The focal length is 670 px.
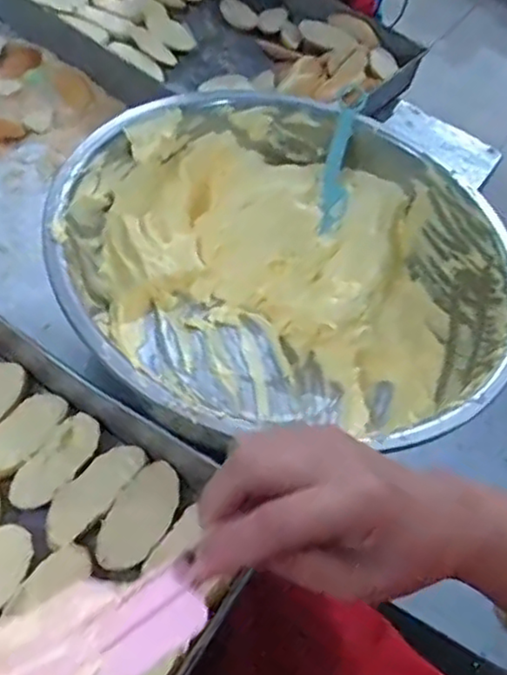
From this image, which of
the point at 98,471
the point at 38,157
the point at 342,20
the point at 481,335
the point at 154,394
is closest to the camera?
the point at 154,394

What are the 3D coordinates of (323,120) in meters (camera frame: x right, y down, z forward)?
(0.069, -0.216, 0.669)

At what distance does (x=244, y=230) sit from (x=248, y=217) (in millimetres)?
14

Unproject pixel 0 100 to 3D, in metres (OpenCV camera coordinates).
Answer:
(-0.301, -0.282, 0.789)

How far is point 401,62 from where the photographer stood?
944 mm

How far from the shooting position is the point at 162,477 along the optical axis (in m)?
0.525

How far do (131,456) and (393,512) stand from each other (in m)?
0.296

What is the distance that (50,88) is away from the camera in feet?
2.642

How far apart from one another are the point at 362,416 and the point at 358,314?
9.6 centimetres

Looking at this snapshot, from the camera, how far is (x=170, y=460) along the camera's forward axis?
0.529 metres

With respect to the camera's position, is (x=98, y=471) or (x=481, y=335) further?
(x=481, y=335)

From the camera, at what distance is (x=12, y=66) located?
832 millimetres

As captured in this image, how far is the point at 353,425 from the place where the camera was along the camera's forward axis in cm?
61.8

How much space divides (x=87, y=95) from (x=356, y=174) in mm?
357

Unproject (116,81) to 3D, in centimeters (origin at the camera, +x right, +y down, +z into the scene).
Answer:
(-17.0, -32.0, 83.2)

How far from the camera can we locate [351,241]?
2.153 ft

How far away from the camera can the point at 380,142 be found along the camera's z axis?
0.670m

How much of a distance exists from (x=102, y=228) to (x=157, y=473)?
0.241m

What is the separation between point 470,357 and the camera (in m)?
0.584

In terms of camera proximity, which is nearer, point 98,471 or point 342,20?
point 98,471

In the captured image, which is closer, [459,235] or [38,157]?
[459,235]

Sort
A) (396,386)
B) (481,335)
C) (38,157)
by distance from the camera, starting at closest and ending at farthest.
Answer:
(481,335) → (396,386) → (38,157)

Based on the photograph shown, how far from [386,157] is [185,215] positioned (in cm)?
21.0
